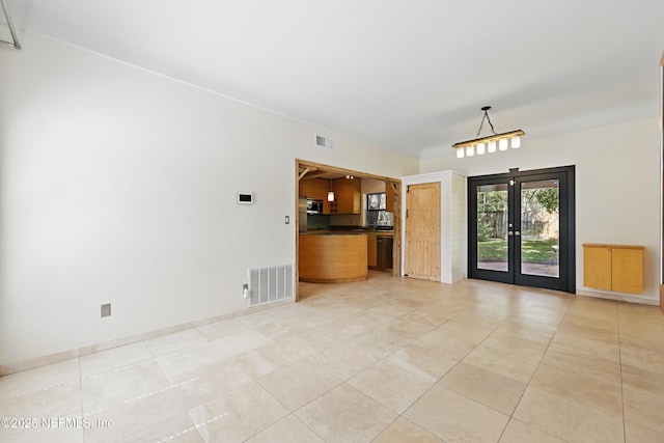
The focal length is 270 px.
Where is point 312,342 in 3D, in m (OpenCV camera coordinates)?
(-0.20, 1.29, 2.89)

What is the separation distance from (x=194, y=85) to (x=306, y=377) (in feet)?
11.4

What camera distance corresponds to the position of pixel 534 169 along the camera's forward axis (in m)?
5.40

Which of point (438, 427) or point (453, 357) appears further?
point (453, 357)

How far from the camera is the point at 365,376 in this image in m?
2.26

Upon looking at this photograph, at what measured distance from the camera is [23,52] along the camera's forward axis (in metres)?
2.39

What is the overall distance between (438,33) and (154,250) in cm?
358

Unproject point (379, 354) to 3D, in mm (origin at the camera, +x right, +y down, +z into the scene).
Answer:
(456, 1282, 2635)

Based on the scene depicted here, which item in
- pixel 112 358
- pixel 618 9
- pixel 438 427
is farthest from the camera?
pixel 112 358

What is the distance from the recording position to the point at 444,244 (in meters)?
5.86

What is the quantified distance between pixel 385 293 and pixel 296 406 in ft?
10.8

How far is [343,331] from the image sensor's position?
10.5ft

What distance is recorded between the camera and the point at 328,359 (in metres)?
2.53

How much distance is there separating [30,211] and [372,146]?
5152 millimetres

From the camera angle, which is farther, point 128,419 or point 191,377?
point 191,377

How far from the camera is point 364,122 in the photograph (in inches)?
181

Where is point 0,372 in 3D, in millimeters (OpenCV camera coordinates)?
(-2785, 1272, 2293)

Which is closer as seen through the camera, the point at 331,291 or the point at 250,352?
the point at 250,352

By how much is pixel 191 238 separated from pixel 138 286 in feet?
2.39

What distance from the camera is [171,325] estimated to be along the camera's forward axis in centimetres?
316

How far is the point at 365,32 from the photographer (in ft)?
7.91

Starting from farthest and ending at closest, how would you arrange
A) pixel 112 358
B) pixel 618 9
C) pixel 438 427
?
pixel 112 358 > pixel 618 9 > pixel 438 427

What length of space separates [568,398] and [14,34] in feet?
17.0
